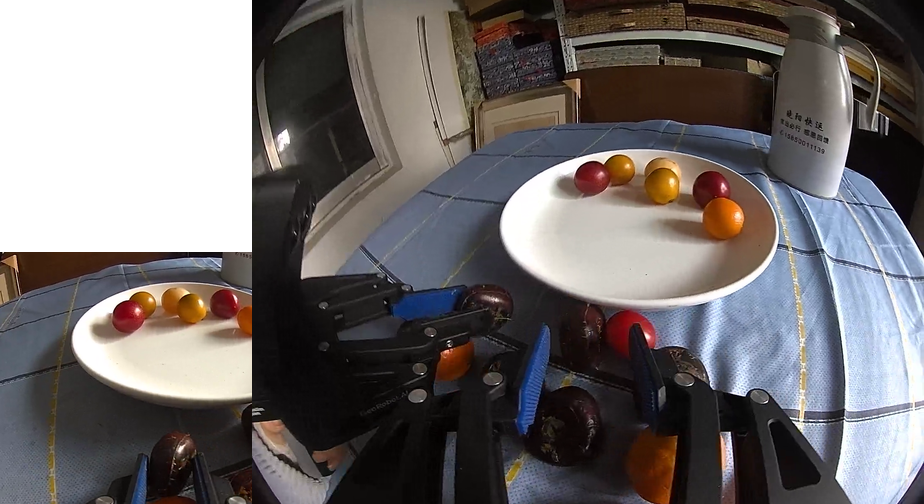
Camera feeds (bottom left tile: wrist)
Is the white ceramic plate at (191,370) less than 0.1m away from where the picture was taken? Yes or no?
no

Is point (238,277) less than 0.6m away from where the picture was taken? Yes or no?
yes

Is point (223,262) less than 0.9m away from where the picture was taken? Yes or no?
yes

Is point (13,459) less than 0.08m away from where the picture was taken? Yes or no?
no

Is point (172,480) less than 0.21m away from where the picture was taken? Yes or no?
yes

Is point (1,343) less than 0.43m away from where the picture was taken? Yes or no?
yes

